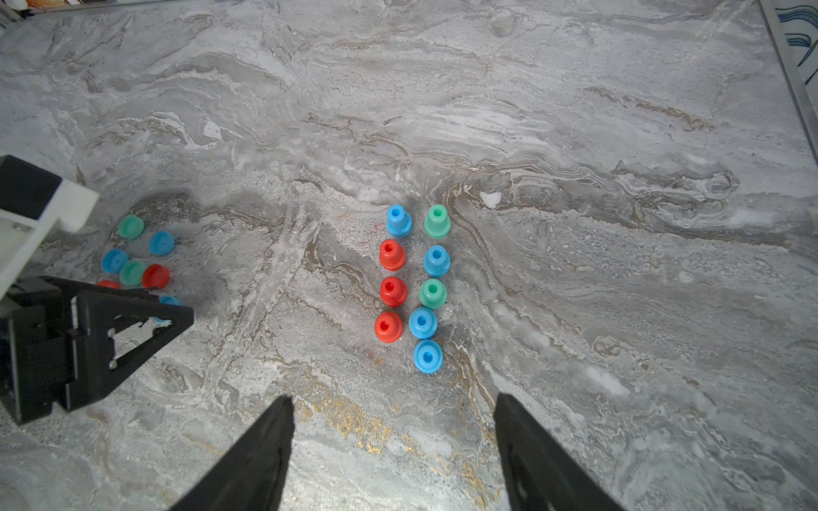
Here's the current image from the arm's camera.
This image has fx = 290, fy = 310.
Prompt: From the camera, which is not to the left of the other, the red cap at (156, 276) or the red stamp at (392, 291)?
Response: the red stamp

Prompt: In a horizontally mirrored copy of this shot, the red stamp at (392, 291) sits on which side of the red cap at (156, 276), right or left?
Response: left

